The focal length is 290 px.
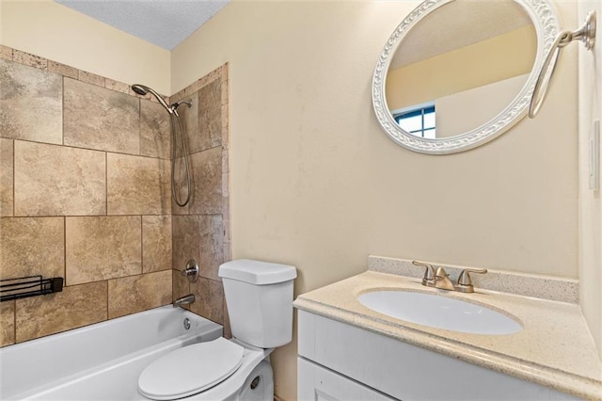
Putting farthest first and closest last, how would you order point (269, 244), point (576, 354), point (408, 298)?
1. point (269, 244)
2. point (408, 298)
3. point (576, 354)

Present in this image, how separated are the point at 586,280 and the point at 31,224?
2.55m

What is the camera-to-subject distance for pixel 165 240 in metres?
2.37

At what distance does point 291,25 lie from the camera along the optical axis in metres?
1.59

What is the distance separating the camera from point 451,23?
1.08 metres

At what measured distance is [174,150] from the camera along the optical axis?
236cm

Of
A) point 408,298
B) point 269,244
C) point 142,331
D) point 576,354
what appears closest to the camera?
point 576,354

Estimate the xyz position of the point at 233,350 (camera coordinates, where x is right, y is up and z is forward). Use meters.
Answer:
(-0.33, -0.73, 1.41)

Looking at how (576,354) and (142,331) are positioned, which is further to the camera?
(142,331)

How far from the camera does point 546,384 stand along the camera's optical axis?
1.65 feet

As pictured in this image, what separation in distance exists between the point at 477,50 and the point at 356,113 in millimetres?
490

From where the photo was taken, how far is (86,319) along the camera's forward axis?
193cm

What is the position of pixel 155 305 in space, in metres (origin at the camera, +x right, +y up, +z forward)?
(-1.15, -0.83, 2.29)

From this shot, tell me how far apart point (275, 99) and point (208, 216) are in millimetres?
956

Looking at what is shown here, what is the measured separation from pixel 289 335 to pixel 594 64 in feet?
4.91

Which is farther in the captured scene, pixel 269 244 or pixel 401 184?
pixel 269 244

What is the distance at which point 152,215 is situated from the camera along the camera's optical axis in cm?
230

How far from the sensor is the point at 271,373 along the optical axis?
1.60 metres

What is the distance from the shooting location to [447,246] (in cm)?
106

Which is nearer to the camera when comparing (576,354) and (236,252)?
(576,354)

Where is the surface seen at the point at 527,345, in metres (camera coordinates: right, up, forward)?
(0.46, -0.30, 0.59)

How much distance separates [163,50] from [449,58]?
231cm

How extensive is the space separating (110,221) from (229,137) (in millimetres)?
1060
